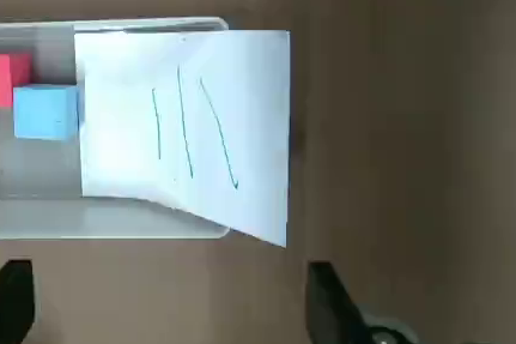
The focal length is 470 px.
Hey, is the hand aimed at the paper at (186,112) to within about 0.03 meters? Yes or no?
Yes.
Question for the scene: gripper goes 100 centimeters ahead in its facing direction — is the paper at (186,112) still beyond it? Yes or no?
No.
